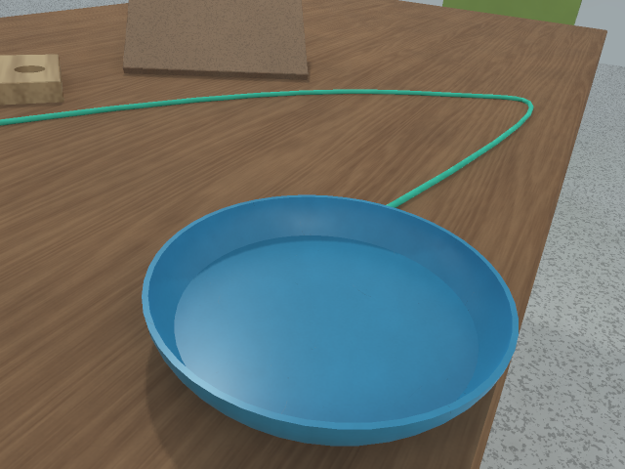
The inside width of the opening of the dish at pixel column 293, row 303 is 10.5 cm.
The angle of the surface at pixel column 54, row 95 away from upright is 0°.
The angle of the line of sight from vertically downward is 59°.
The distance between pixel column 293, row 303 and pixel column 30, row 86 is 24.7 cm.
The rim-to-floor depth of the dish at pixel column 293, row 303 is 1.4 cm.
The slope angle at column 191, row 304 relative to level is 0°.
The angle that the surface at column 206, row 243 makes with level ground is 62°.
